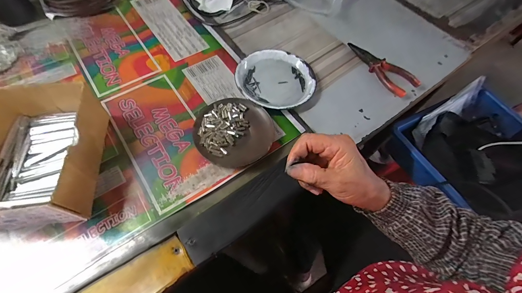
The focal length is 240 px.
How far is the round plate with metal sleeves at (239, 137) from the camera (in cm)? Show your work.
Opposite edges: (192, 133), (276, 133)
Physical size across the line of sight ≈ 12.6 cm
Apparent size = 276 − 192 = 84 px
Distance = focal length × physical size / apparent size = 240 × 12.6 / 84 = 36.0 cm
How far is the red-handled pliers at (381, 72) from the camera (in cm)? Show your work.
Opposite edges: (348, 43), (405, 96)
Physical size across the line of sight ≈ 14.4 cm
Apparent size = √((405 − 348)² + (96 − 43)²) = 78 px
Distance = focal length × physical size / apparent size = 240 × 14.4 / 78 = 44.3 cm
